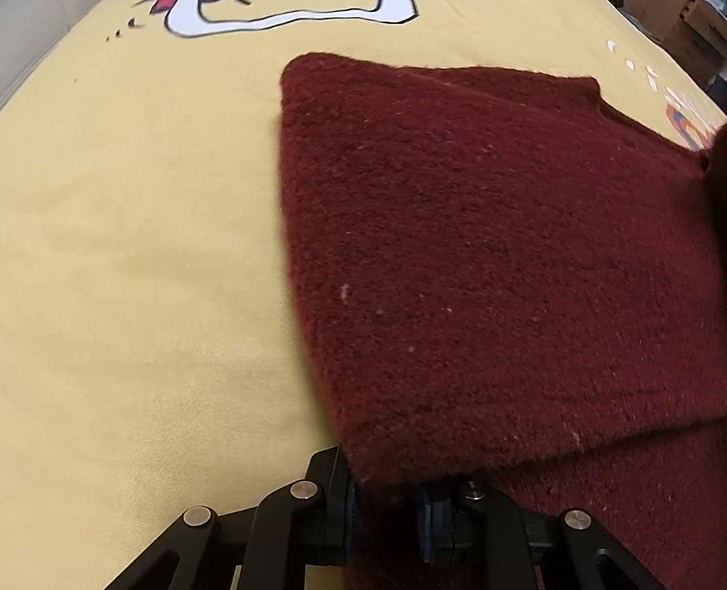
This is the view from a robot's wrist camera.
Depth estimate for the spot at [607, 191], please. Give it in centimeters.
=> 14.3 centimeters
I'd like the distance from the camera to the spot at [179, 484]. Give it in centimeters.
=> 9.7 centimeters
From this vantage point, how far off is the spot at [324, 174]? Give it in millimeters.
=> 125 millimeters
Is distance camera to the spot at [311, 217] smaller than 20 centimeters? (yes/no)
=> yes
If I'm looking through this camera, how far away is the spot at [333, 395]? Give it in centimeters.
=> 9.8 centimeters
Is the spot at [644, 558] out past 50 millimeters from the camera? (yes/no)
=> yes
